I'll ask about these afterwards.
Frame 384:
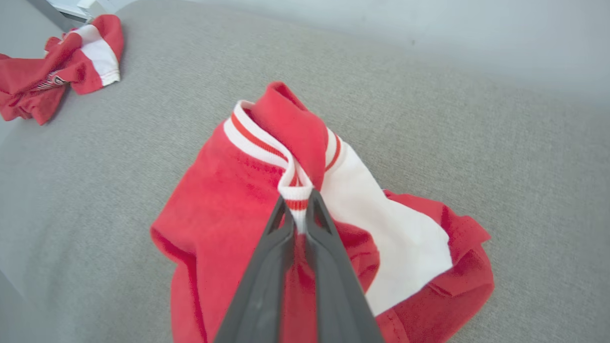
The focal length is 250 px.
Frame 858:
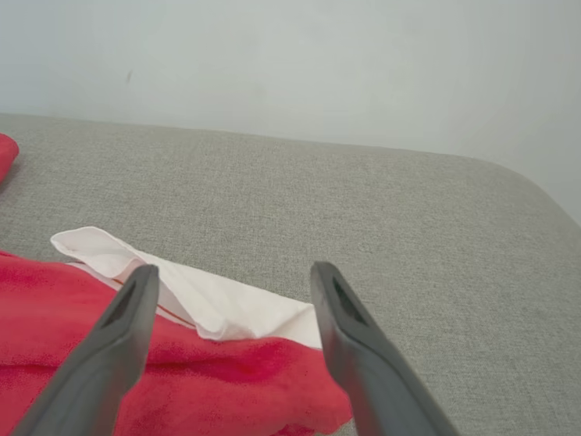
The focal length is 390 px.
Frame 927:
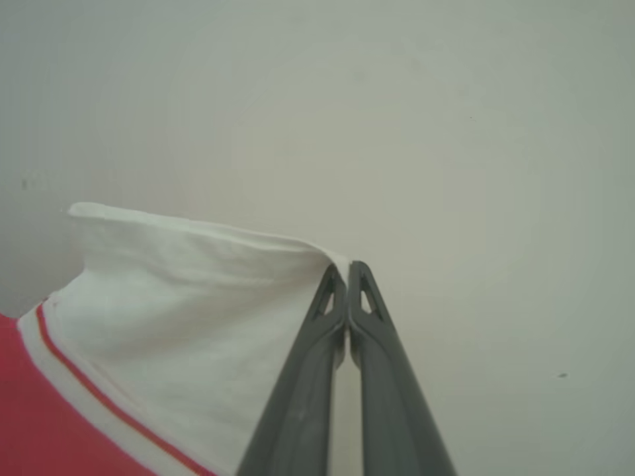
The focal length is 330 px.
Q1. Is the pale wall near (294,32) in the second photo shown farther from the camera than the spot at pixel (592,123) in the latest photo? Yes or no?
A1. Yes.

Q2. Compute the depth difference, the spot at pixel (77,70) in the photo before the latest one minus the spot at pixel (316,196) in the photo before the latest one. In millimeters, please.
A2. 195

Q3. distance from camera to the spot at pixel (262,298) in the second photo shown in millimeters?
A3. 201

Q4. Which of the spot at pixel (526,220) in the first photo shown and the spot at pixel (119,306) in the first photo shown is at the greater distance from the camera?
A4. spot at pixel (119,306) in the first photo shown

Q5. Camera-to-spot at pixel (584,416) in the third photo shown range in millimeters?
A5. 296

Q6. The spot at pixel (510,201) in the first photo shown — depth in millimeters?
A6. 204

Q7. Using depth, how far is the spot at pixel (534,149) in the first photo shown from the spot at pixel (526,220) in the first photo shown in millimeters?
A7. 75

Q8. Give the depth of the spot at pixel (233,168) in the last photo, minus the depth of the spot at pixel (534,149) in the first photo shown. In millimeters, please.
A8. 115

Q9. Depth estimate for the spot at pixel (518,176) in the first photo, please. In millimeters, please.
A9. 213

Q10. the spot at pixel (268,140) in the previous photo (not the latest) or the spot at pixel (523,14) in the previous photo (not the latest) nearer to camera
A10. spot at pixel (268,140) in the previous photo (not the latest)

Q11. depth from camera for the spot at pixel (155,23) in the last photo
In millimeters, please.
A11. 336

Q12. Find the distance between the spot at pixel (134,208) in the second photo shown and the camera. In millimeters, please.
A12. 278

